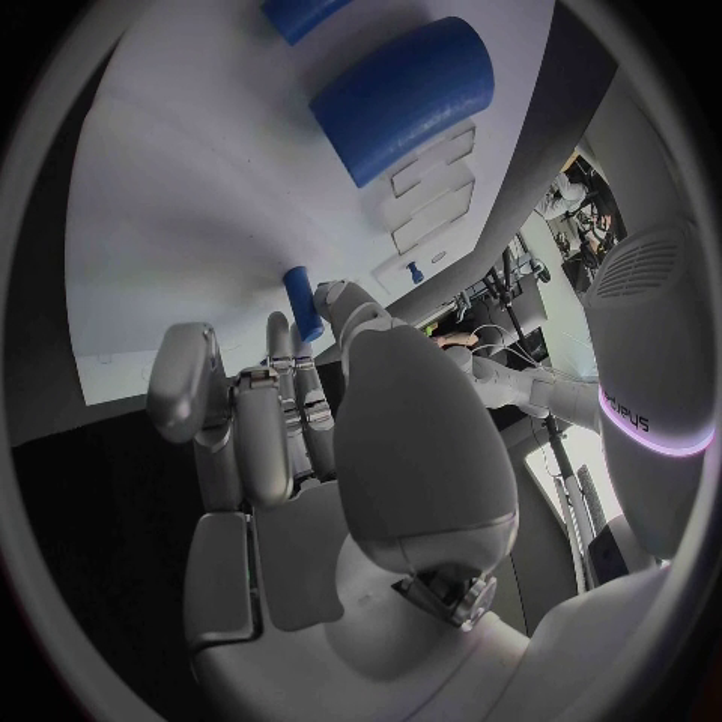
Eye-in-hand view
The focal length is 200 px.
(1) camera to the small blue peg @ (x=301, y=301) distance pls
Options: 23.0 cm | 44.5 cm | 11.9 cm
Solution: 11.9 cm
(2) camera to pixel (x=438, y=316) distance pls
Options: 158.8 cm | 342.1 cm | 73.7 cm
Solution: 158.8 cm
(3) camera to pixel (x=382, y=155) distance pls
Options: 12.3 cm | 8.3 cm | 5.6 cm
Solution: 5.6 cm
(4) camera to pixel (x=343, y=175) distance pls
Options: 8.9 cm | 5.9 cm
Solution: 8.9 cm
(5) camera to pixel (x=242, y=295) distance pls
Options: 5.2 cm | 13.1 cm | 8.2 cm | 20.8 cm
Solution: 13.1 cm
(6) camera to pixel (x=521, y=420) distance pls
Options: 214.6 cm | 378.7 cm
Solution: 214.6 cm
